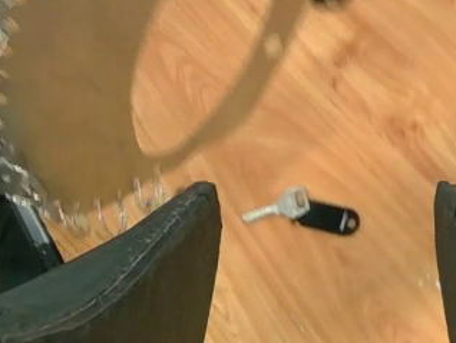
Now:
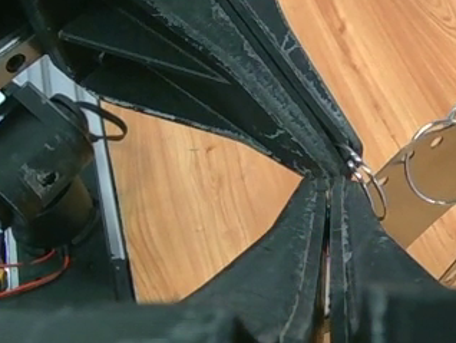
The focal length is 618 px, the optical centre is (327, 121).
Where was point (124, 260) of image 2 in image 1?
[48, 243]
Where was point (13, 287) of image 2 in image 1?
out of view
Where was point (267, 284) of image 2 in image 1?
on the gripper
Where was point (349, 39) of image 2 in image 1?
out of view
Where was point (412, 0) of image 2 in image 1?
out of view
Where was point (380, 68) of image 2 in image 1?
out of view
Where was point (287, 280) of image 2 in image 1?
on the gripper
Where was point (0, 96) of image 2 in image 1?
out of view
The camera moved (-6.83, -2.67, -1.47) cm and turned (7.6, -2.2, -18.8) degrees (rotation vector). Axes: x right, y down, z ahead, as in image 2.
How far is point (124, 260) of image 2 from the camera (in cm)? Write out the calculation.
In image 1: (48, 243)
Lens distortion: small
Corrected for the turn = (48, 243) rotated by (-7.6, 2.2, 18.8) degrees = (31, 231)
Shift in x = 31 - 124 = -93 px
Pixels from centre = 31 - 327 = -296 px
Depth = (focal length · move right - pixels from centre · move ahead) / shift = (618 · (-6.83) - (-296) · (-1.47)) / (-93) = (-4220.94 - 435.12) / (-93) = -4656.06 / (-93) = 50.1 cm
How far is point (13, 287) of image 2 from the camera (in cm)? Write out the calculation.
In image 1: out of view, so can't triangulate
Depth ≈ 48.1 cm
